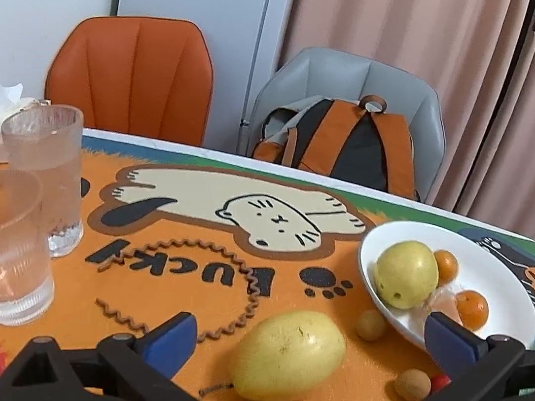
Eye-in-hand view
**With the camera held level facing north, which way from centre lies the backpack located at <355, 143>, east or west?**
east

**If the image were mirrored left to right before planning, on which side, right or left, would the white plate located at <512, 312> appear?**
left

